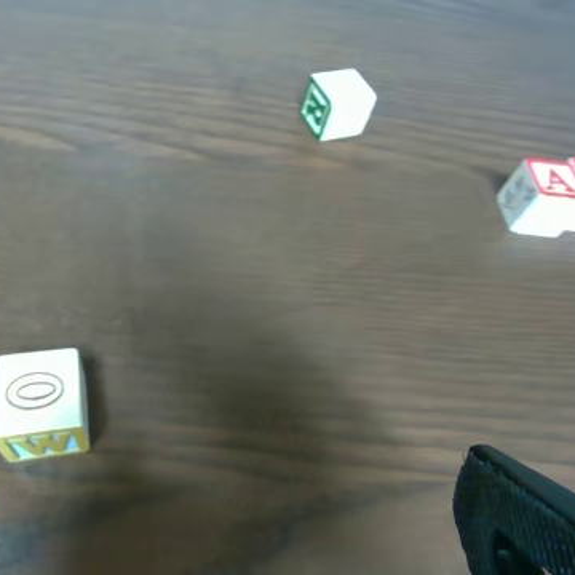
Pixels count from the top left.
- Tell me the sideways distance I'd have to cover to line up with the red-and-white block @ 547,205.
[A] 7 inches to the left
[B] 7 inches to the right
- B
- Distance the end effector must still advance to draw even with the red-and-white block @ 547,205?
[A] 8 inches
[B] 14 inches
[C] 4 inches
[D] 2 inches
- A
